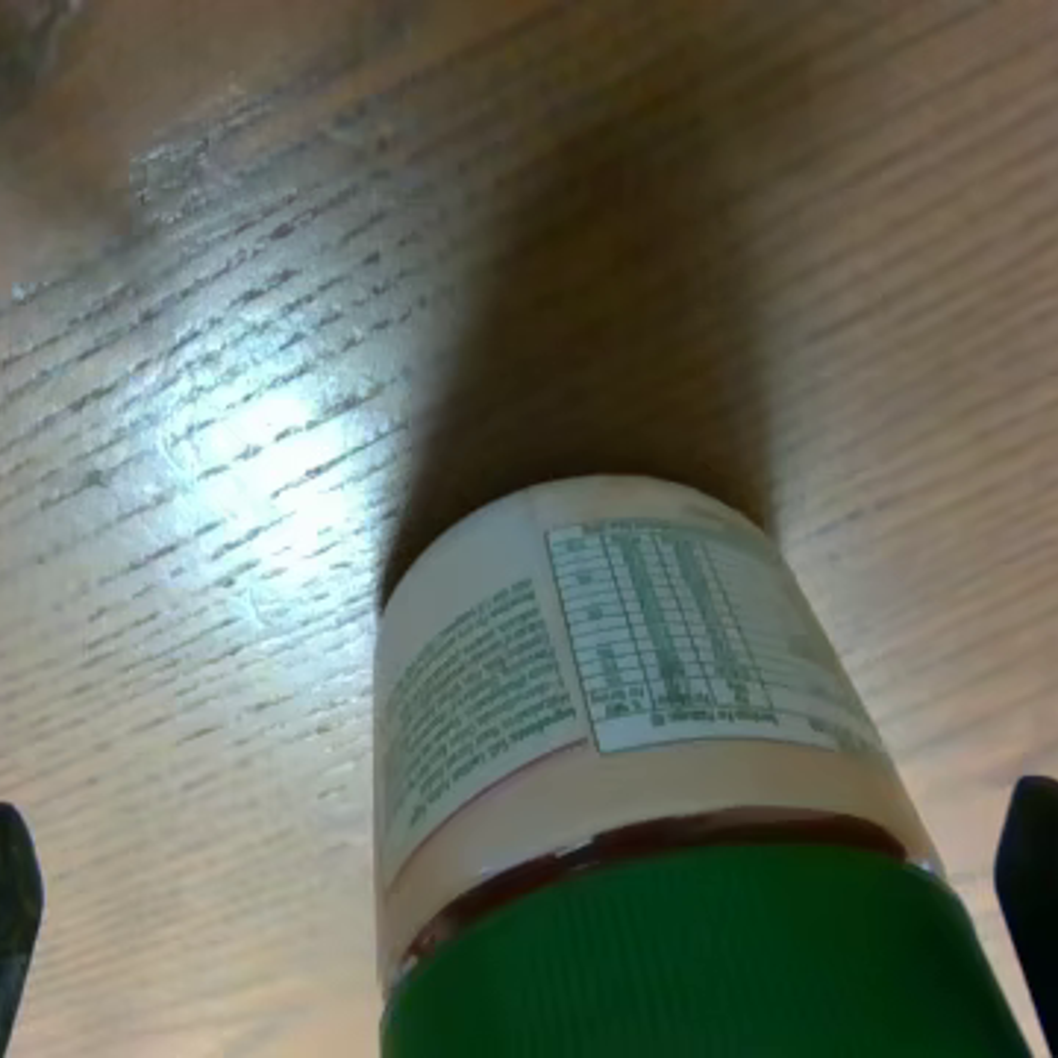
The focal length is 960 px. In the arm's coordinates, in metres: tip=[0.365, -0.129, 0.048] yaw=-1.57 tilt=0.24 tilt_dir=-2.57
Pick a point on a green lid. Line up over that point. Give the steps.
Green lid: pixel (745, 950)
Going straight down, the gripper lands at: (494, 874)
Offset right in the image ≈ 0.020 m
Offset up in the image ≈ 0.006 m (as if seen from straight overhead; perspective puts the point's pixel below the landing spot)
Image right, in the arm's axes = (cos(yaw), sin(yaw)) = (cos(-1.57), sin(-1.57)) = (0.001, -1.000)
Image up, in the arm's axes = (-sin(yaw), cos(yaw)) = (1.000, 0.001)
Move = offset right * image right + offset up * image up = 0.020 * (0.001, -1.000) + 0.006 * (1.000, 0.001) = (0.006, -0.020) m
Goal = tip + move = (0.365, -0.129) + (0.006, -0.020) = (0.371, -0.149) m
Length of the move = sqrt(0.006^2 + (-0.020)^2) = 0.021 m
Lined up already (within 0.02 m)? 0.021 >= 0.02, so no
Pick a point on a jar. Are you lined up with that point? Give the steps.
Jar: pixel (665, 894)
Going straight down, the gripper lands at: (494, 874)
Offset right in the image ≈ 0.014 m
Offset up in the image ≈ 0.006 m (as if seen from straight overhead; perspective puts the point's pixel below the landing spot)
Image right, in the arm's axes = (cos(yaw), sin(yaw)) = (cos(-1.57), sin(-1.57)) = (0.001, -1.000)
Image up, in the arm's axes = (-sin(yaw), cos(yaw)) = (1.000, 0.001)
Move = offset right * image right + offset up * image up = 0.014 * (0.001, -1.000) + 0.006 * (1.000, 0.001) = (0.006, -0.014) m
Goal = tip + move = (0.365, -0.129) + (0.006, -0.014) = (0.371, -0.143) m
Length of the move = sqrt(0.006^2 + (-0.014)^2) = 0.015 m
Lined up (within 0.02 m)? 0.015 < 0.02, so yes
